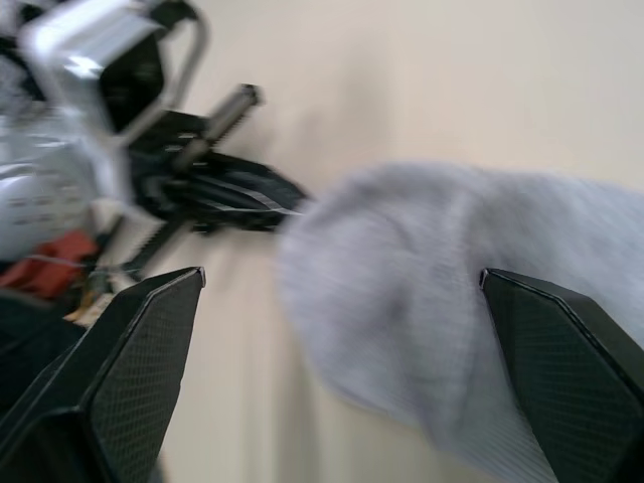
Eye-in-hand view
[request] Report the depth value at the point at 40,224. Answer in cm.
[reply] roughly 24.2cm
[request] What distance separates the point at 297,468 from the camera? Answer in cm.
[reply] roughly 14.9cm
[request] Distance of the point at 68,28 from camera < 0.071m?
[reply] no
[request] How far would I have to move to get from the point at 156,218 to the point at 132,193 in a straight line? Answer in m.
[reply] roughly 0.018m
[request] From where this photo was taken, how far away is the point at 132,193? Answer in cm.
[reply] roughly 19.9cm
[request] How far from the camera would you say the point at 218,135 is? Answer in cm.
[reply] roughly 20.8cm
